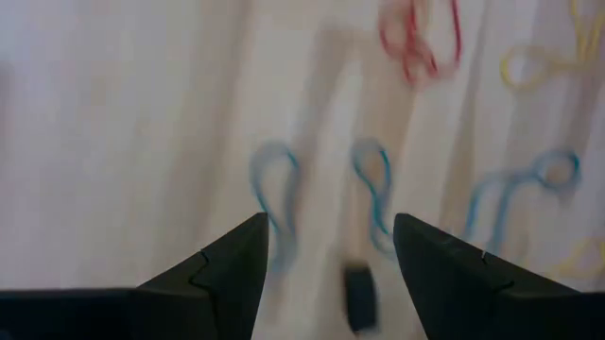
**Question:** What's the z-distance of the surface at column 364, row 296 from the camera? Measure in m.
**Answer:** 0.241 m.

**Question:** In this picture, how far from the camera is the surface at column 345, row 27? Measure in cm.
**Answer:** Its depth is about 23.3 cm.

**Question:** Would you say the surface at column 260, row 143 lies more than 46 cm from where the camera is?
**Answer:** No.

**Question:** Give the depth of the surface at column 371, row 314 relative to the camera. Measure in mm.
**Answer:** I'd estimate 242 mm.

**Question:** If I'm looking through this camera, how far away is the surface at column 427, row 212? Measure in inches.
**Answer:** Depth: 10.0 in.

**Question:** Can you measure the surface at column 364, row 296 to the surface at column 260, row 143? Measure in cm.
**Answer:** I'd say 14.5 cm.

